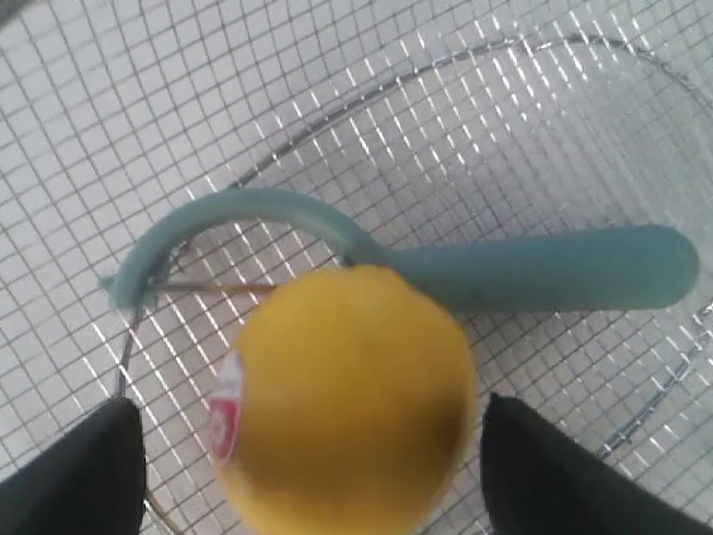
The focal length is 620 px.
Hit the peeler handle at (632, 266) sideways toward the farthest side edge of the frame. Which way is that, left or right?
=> left
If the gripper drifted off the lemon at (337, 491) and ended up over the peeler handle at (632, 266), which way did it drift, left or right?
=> right
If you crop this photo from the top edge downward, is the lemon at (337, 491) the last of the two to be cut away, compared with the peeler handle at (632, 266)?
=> yes
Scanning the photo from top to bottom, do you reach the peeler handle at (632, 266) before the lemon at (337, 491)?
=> yes
